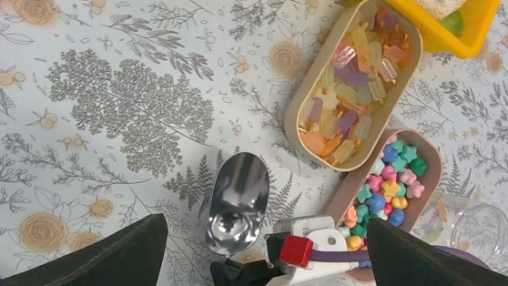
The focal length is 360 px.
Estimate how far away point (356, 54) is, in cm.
39.6
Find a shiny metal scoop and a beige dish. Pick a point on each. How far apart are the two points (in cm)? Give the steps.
Shiny metal scoop: at (242, 183), depth ≈ 35.6 cm
Beige dish: at (360, 13), depth ≈ 38.7 cm
Offset across the image ≈ 22.4 cm
Depth offset = 38.7 - 35.6 = 3.1 cm
Distance = √(offset across the image² + depth offset²) = √(22.4² + 3.1²) = 22.6 cm
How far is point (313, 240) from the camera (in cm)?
25.3
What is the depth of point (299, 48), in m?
0.399
